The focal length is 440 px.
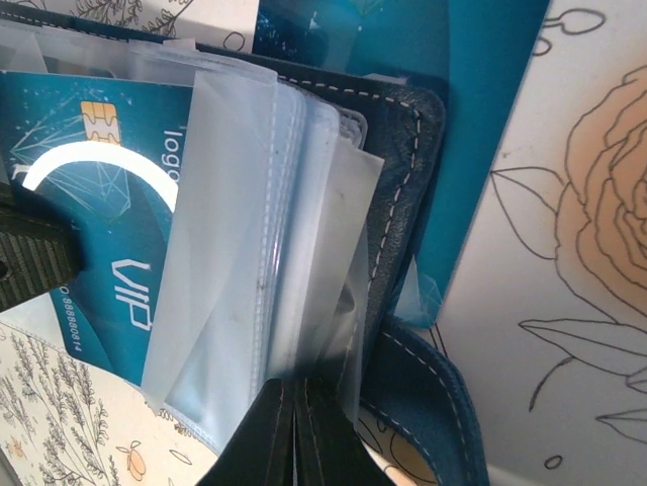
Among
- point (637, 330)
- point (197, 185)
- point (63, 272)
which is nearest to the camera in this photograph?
point (637, 330)

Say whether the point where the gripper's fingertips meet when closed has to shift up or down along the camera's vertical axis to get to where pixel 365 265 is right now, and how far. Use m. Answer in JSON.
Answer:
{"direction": "up", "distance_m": 0.031}

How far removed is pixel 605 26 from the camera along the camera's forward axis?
0.197 ft

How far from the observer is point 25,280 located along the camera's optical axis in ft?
0.34

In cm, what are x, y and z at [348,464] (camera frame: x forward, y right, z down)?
(5.8, 0.3, 3.0)

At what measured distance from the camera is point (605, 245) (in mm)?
64

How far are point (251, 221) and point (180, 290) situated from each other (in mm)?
31

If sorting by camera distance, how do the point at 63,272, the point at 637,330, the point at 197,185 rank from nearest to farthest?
the point at 637,330 < the point at 197,185 < the point at 63,272

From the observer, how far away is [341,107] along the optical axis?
7.7 cm

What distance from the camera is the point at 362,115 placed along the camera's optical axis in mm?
76

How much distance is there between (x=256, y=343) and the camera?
89 millimetres

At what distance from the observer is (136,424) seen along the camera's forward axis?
14.8 cm

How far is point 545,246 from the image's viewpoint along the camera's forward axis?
6.9 centimetres

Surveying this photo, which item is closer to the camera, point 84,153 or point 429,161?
point 429,161

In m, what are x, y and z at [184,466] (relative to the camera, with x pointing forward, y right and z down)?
(0.136, -0.045, 0.072)

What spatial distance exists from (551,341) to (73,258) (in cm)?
10.9

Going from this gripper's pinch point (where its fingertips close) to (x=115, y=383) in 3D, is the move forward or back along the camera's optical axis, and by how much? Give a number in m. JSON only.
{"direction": "forward", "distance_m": 0.057}

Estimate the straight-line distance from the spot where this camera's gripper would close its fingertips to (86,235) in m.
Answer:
0.07

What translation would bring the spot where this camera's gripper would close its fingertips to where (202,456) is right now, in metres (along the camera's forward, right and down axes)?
(0.034, -0.032, 0.030)

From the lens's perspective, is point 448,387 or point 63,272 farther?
point 63,272

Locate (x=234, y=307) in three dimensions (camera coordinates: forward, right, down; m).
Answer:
(0.090, -0.019, 0.014)

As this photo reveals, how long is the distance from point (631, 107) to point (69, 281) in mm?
123

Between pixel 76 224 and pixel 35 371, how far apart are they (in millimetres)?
130

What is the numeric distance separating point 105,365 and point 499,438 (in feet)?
0.35

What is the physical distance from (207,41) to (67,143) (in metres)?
0.04

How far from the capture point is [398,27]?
0.07 metres

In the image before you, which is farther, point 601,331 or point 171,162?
point 171,162
